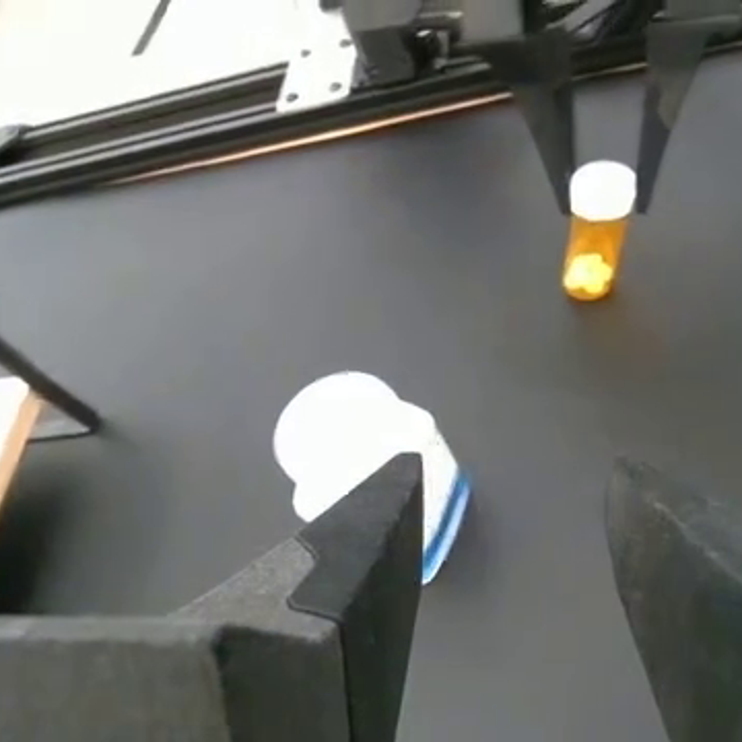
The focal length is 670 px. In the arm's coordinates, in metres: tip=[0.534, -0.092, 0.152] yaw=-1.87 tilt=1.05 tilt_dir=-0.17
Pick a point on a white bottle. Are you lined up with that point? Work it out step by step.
White bottle: pixel (355, 446)
Where the gripper would land if it went straight down: (589, 708)
Offset right in the picture ≈ -0.057 m
Offset up in the picture ≈ 0.061 m
Picture right, in the arm's axes = (cos(yaw), sin(yaw)) = (cos(-1.87), sin(-1.87)) = (-0.295, -0.956)
Picture up, in the arm's axes = (-sin(yaw), cos(yaw)) = (0.956, -0.295)
Move = offset right × picture right + offset up × picture up = -0.057 × (-0.295, -0.956) + 0.061 × (0.956, -0.295) = (0.075, 0.036) m
Goal = tip + move = (0.534, -0.092) + (0.075, 0.036) = (0.609, -0.056) m
Distance to move = √(0.075² + 0.036²) = 0.083 m
Lined up (within 0.02 m)? 0.083 ≥ 0.02, so no
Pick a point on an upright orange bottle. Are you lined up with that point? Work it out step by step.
Upright orange bottle: pixel (590, 244)
Where the gripper would land if it went straight down: (589, 708)
Offset right in the picture ≈ 0.027 m
Offset up in the picture ≈ 0.175 m
Picture right, in the arm's axes = (cos(yaw), sin(yaw)) = (cos(-1.87), sin(-1.87)) = (-0.295, -0.956)
Picture up, in the arm's axes = (-sin(yaw), cos(yaw)) = (0.956, -0.295)
Move = offset right × picture right + offset up × picture up = 0.027 × (-0.295, -0.956) + 0.175 × (0.956, -0.295) = (0.159, -0.077) m
Goal = tip + move = (0.534, -0.092) + (0.159, -0.077) = (0.693, -0.169) m
Distance to move = √(0.159² + (-0.077)²) = 0.177 m
Lined up (within 0.02 m)? 0.177 ≥ 0.02, so no
